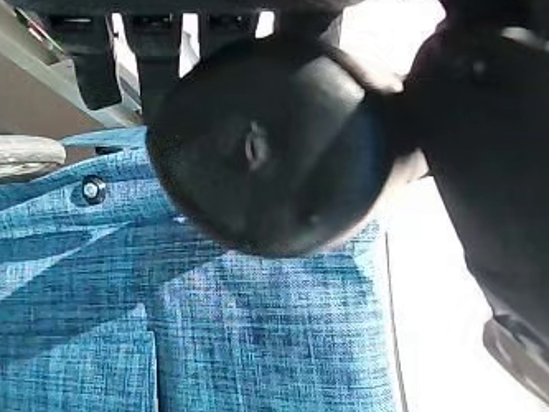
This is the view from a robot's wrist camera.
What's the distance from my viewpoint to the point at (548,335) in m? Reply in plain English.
The range from the camera to the point at (548,335) is 0.076 m.
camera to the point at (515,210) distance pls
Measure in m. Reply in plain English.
Along the camera's viewing axis, the point at (515,210) is 0.068 m out.
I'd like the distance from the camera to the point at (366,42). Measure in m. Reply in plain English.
The scene depth at the point at (366,42) is 0.185 m.
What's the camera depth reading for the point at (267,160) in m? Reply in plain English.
The distance from the camera to the point at (267,160) comes out to 0.091 m.
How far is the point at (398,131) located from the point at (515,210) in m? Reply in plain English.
In the real scene, the point at (398,131) and the point at (515,210) are separated by 0.022 m, point to point.
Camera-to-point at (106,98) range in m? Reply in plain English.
Measured from the camera, the point at (106,98) is 0.140 m away.
